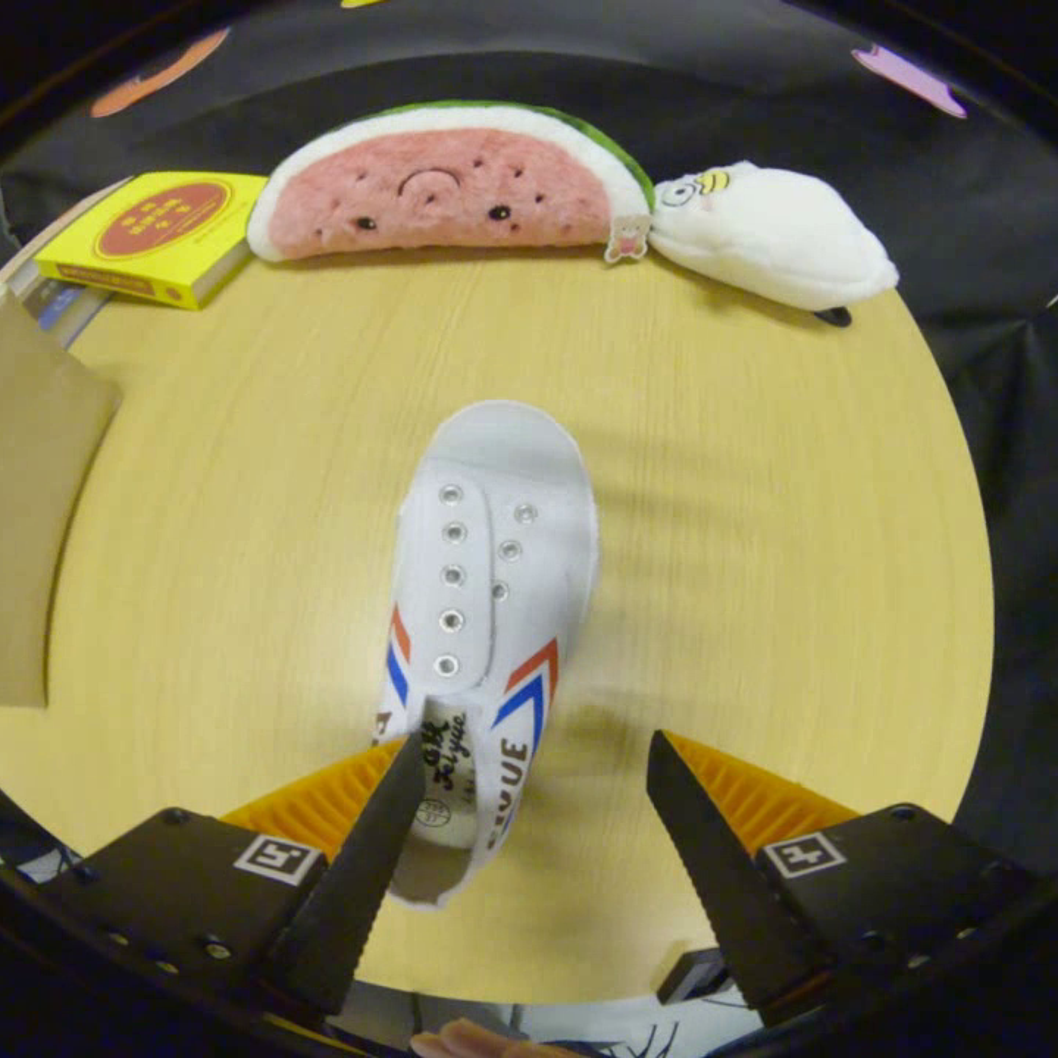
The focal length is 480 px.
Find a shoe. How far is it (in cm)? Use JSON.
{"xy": [487, 588], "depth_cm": 17.3}
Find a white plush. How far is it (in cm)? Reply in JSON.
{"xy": [776, 237], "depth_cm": 22.1}
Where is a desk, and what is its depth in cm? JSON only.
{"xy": [769, 588], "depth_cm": 21.9}
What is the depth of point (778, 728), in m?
0.19
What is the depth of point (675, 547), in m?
0.22
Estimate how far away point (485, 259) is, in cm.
29.4
